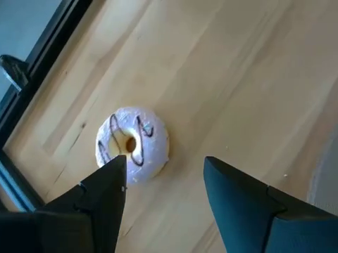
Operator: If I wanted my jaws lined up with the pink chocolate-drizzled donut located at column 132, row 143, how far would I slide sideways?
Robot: Left by 29 millimeters
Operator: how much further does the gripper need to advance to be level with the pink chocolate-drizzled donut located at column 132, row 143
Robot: 135 millimeters
